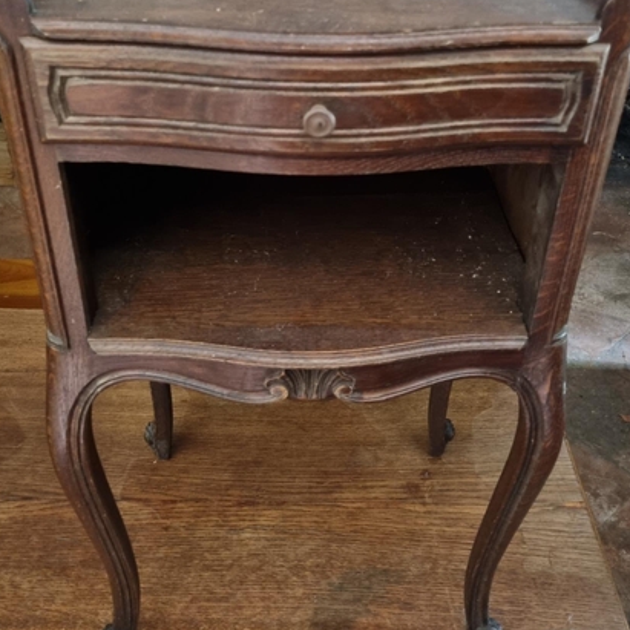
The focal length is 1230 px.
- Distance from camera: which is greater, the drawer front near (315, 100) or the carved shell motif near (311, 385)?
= carved shell motif
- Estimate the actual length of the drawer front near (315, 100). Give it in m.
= 0.357
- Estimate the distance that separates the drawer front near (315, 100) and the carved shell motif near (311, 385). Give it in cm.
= 24.6
